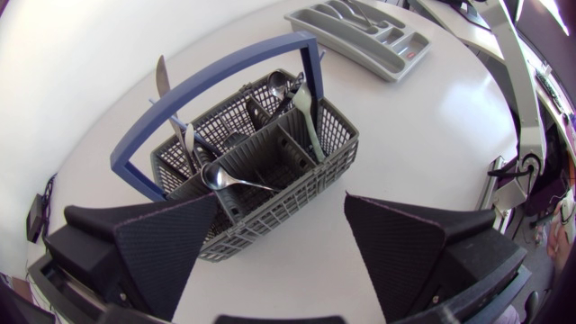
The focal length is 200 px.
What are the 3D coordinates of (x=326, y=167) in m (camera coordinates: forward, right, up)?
(0.208, 0.049, -0.022)

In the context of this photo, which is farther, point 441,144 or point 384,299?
point 441,144

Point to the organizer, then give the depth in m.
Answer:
[397, 49], 0.422 m

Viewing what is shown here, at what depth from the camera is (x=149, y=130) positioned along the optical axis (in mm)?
128

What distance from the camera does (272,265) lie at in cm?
25.5

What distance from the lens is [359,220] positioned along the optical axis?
8.7cm

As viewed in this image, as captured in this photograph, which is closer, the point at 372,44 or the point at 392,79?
the point at 392,79

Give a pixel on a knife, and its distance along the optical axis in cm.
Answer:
(161, 76), 20.5 cm

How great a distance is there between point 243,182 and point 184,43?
612 millimetres

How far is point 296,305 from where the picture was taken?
220 millimetres

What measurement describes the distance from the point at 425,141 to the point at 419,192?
0.103m

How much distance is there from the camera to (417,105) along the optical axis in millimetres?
353

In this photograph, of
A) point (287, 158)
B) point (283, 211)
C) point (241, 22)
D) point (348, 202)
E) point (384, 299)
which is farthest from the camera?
point (241, 22)

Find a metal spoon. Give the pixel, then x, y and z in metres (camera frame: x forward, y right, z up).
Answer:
(216, 176), at (0.204, -0.065, -0.031)

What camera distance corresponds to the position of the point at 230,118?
0.926 ft

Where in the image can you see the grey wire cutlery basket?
[270, 171]

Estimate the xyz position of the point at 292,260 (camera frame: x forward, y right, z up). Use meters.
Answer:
(0.255, 0.018, -0.160)

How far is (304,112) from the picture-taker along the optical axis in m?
0.241

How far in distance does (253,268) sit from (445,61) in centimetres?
69.9

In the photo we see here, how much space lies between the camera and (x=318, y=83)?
21.2cm

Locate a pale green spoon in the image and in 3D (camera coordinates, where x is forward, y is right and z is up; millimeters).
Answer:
(306, 112), at (243, 33, 41)

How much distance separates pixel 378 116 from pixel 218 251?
1.133ft
